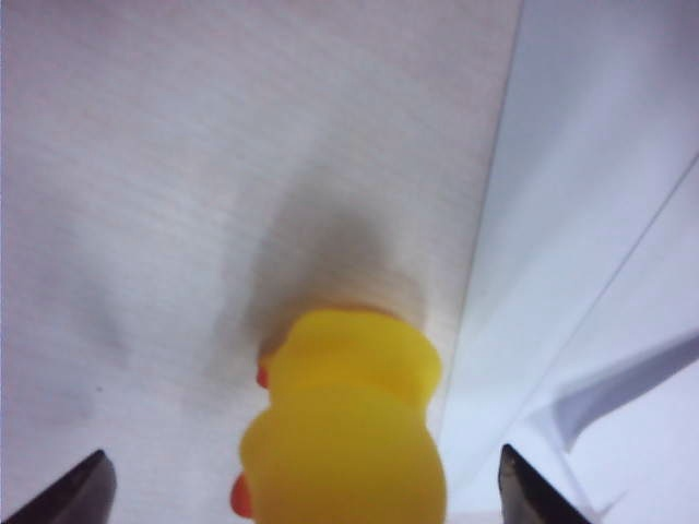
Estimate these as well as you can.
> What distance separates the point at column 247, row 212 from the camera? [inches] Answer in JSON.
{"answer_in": 3.9}
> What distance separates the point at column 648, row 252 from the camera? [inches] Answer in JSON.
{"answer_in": 4.4}
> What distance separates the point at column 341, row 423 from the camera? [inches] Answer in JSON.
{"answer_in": 3.3}
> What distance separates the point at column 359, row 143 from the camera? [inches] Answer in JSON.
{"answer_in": 3.7}
